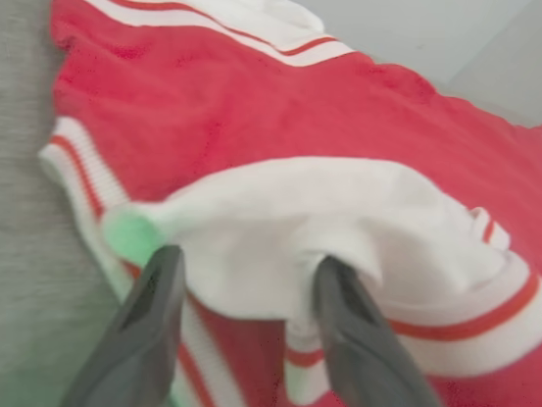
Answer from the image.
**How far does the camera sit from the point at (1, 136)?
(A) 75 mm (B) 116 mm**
B

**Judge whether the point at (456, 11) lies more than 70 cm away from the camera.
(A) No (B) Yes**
A

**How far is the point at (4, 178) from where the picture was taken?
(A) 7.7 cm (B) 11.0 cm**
B

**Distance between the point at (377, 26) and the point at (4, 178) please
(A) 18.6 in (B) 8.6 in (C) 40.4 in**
A

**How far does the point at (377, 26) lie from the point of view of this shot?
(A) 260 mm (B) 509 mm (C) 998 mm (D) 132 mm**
B

